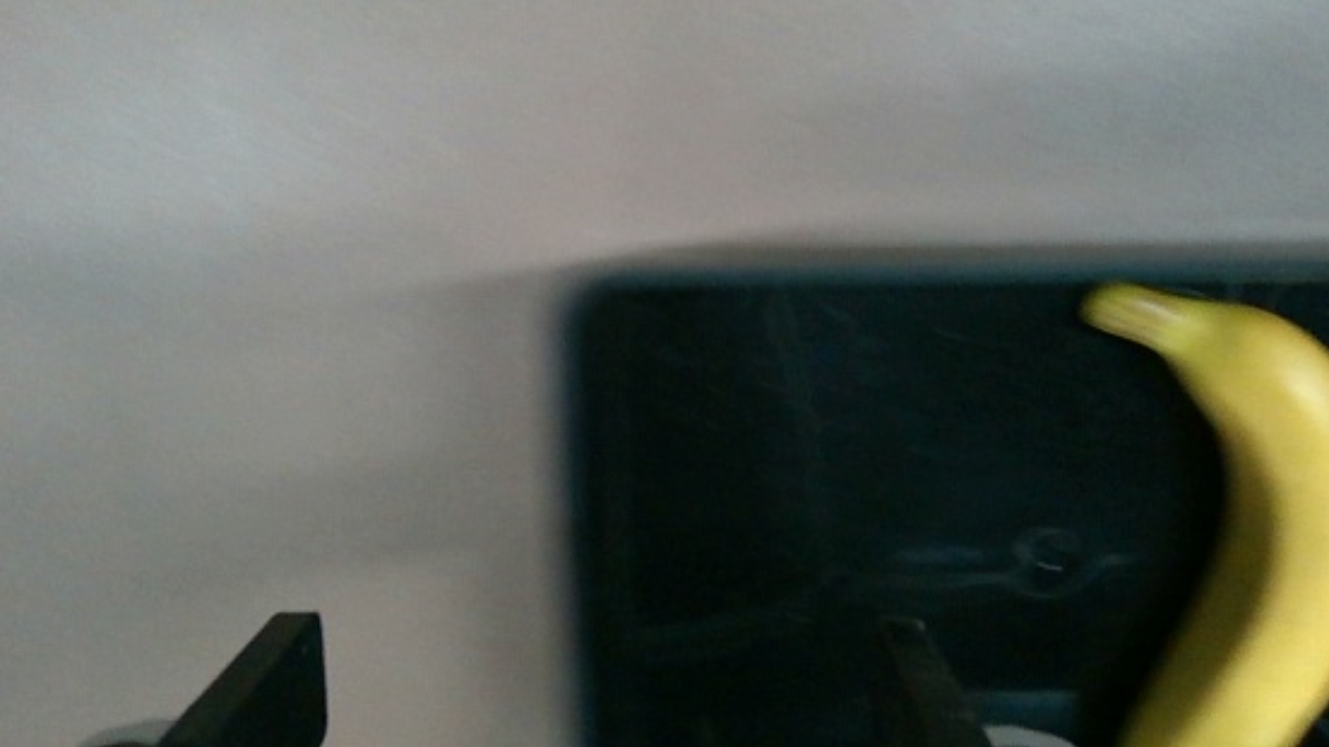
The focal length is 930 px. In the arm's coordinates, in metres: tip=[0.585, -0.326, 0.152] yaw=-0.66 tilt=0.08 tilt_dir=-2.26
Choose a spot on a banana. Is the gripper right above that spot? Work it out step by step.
Banana: at (1260, 654)
Where the gripper would land: (627, 421)
Gap right in the picture ≈ 0.199 m
Gap up in the picture ≈ -0.071 m
Picture right, in the arm's axes = (cos(yaw), sin(yaw)) = (cos(-0.66), sin(-0.66)) = (0.790, -0.613)
Picture up, in the arm's axes = (-sin(yaw), cos(yaw)) = (0.613, 0.790)
Move = gap right * picture right + gap up * picture up = 0.199 * (0.790, -0.613) + (-0.071) * (0.613, 0.790) = (0.114, -0.178) m
New position = tip + move = (0.585, -0.326) + (0.114, -0.178) = (0.699, -0.504) m
Length of the move = sqrt(0.114^2 + (-0.178)^2) = 0.211 m
Lined up (within 0.02 m)? 0.211 >= 0.02, so no
